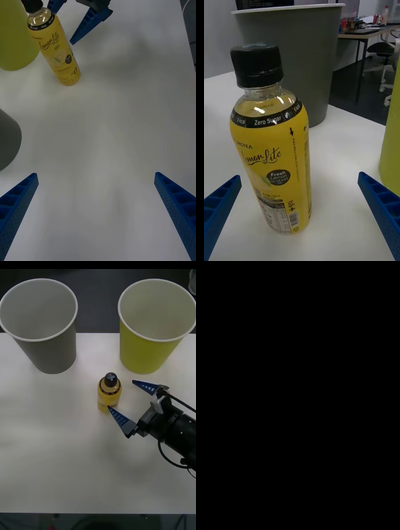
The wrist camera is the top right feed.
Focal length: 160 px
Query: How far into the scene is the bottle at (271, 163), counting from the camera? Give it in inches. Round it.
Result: Its depth is about 5 inches.
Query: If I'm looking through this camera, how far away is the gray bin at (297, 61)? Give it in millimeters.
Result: Somewhere near 270 millimeters.
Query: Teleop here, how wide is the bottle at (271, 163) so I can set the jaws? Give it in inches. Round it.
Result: I'd say 2 inches.
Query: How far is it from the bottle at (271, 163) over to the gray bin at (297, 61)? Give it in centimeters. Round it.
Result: Roughly 21 centimeters.
